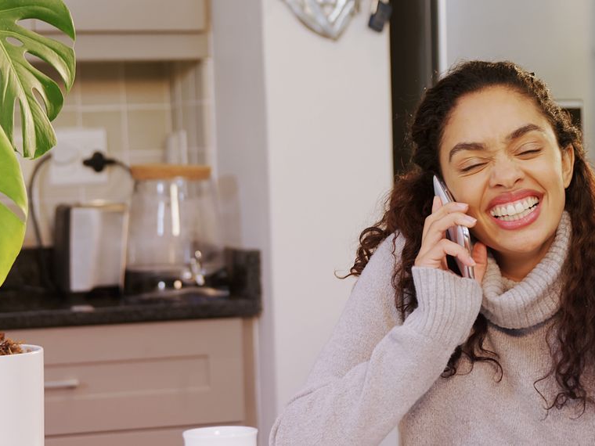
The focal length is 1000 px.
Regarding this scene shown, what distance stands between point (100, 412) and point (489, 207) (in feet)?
4.21

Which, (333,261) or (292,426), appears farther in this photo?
(333,261)

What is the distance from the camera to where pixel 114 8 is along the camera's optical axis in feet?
8.47

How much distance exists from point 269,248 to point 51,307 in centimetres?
53

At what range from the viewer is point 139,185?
2664 millimetres

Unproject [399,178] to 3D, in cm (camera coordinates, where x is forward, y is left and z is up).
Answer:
(166, -17, 7)

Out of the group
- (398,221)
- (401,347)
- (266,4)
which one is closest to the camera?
(401,347)

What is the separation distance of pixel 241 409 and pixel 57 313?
1.63ft

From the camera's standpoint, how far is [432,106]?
4.87 feet

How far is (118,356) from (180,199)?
0.50 metres

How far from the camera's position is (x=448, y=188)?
1467 millimetres

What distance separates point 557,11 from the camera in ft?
7.36

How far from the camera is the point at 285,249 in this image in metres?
2.33

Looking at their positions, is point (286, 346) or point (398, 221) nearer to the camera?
point (398, 221)

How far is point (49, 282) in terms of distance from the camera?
111 inches

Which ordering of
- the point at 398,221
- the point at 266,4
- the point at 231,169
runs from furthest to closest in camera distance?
the point at 231,169 > the point at 266,4 > the point at 398,221

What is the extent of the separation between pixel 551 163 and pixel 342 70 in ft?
3.42

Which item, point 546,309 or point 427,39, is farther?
point 427,39

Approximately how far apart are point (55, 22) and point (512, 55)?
4.58ft

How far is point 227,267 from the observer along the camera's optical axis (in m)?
2.69

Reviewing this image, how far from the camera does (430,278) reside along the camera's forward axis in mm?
1353

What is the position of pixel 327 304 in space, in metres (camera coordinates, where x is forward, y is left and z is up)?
(2.34, -0.07, -0.19)

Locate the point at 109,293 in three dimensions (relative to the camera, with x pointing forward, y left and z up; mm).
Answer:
(2728, 506, -189)
